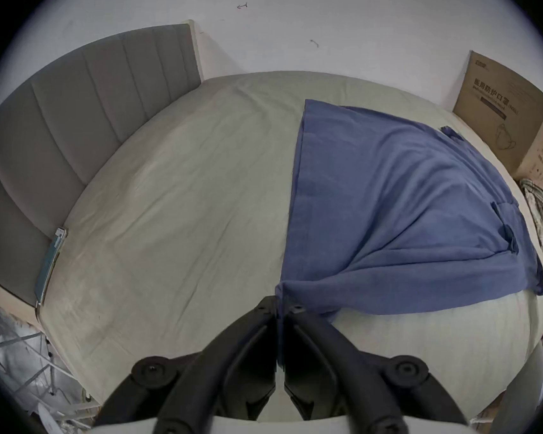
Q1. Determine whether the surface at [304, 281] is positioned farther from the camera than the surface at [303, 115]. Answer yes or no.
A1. No

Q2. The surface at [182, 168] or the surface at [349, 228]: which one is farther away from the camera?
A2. The surface at [182, 168]

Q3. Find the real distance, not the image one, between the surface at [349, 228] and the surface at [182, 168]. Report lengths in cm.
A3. 25.2 centimetres

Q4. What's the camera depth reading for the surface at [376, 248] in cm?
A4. 16.2 centimetres

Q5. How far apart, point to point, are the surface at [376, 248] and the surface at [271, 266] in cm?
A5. 10.8 centimetres

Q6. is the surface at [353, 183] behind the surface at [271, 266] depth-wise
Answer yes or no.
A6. Yes

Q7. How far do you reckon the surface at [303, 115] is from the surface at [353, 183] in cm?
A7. 21.3 centimetres

